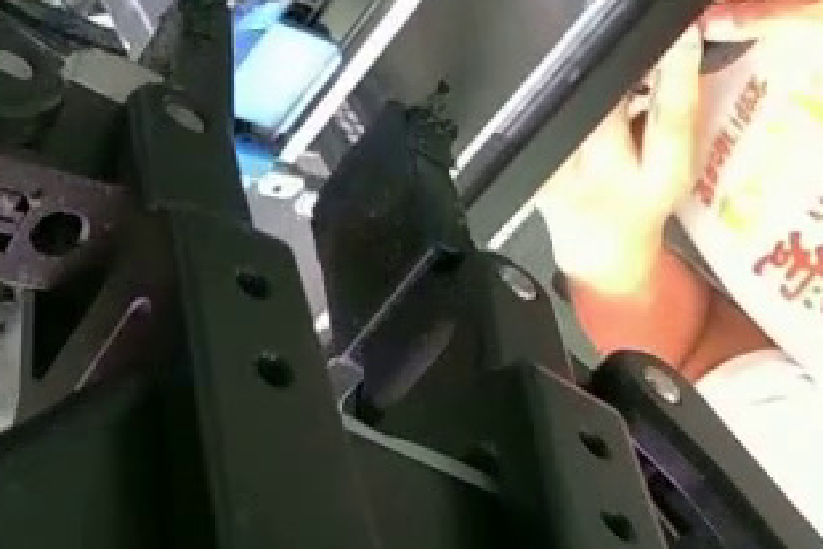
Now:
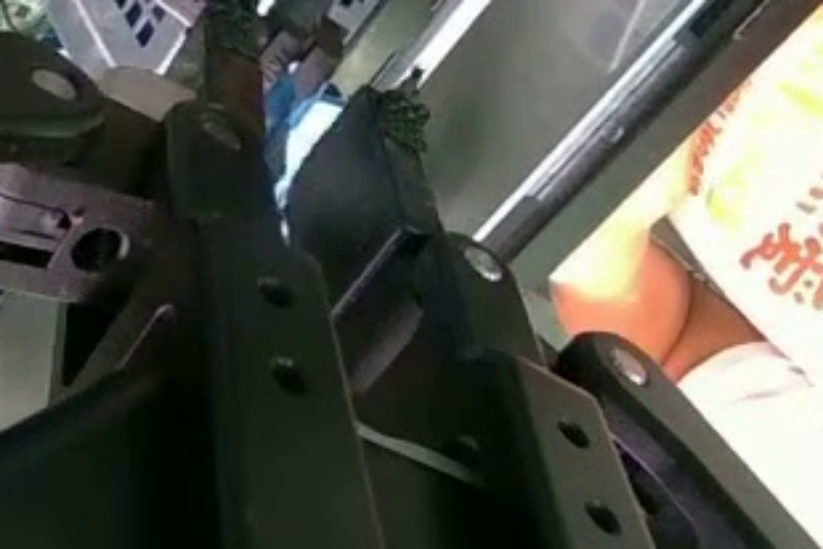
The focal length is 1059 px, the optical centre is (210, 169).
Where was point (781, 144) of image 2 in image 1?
[795, 153]
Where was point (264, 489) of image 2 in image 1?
on the gripper
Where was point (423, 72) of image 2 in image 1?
[400, 17]
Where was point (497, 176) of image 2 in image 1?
[473, 118]
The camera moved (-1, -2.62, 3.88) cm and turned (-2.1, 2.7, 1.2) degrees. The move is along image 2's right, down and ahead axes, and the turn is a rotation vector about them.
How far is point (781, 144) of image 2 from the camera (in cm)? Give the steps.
Match in image 1: (795, 153)
Lens distortion: small
Without the rotation = (795, 153) rotated by (2.1, -2.7, -1.2) degrees = (731, 104)
Shift in x = 731 - 781 = -50 px
Pixels from centre = 731 - 210 = 521 px
Depth = (focal length * move right - pixels from centre * move ahead) / shift = (1059 * (-1) - 521 * 3.88) / (-50) = (-1059 - 2021.48) / (-50) = -3080.48 / (-50) = 61.6 cm
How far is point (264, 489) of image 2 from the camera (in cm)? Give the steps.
Match in image 1: it moves with the camera, so can't triangulate
Depth ≈ 7.0 cm
